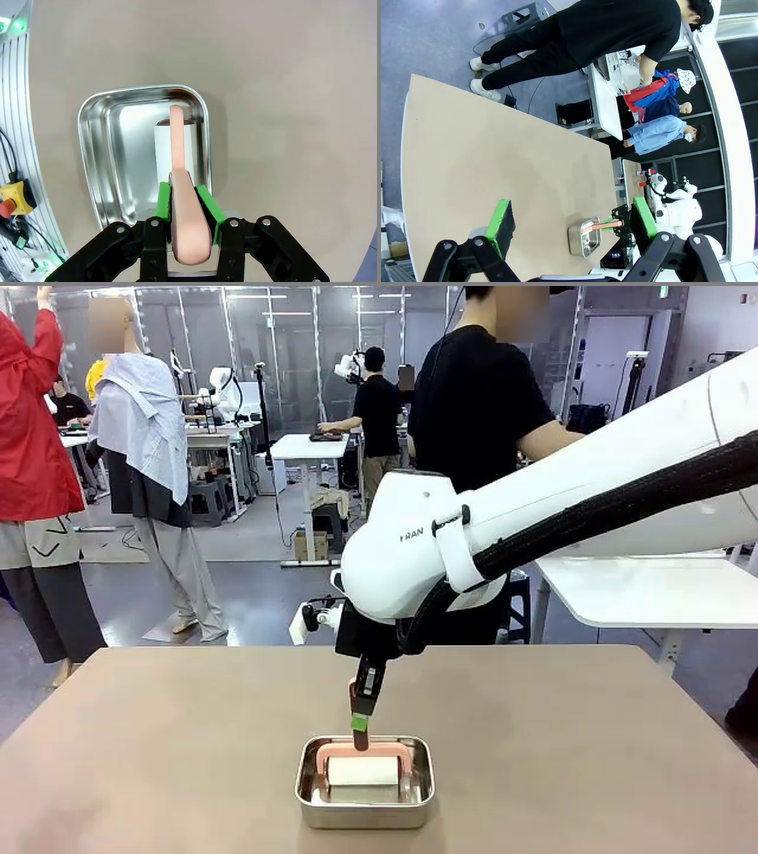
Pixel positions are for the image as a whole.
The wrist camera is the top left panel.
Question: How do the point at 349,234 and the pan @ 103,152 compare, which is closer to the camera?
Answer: the pan @ 103,152

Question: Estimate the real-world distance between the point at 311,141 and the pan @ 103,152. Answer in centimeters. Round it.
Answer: 26 centimeters

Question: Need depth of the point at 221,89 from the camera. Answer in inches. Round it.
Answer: 9 inches

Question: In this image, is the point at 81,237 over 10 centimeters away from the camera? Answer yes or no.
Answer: yes

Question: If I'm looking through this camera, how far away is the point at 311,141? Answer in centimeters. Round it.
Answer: 25 centimeters

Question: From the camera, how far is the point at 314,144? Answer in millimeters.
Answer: 252 millimeters

